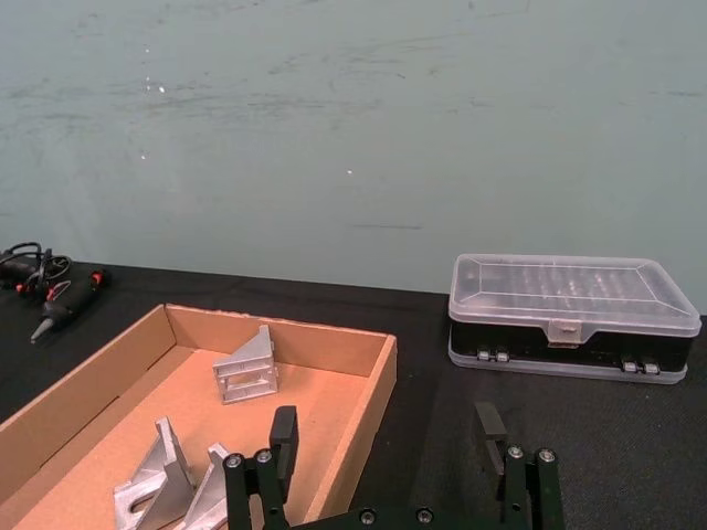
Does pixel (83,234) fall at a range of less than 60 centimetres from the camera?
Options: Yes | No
No
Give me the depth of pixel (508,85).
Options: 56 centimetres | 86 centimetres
56 centimetres
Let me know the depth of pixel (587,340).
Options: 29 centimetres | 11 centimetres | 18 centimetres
29 centimetres
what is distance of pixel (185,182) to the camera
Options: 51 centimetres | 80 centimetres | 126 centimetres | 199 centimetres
80 centimetres
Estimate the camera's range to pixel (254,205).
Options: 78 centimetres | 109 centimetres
78 centimetres
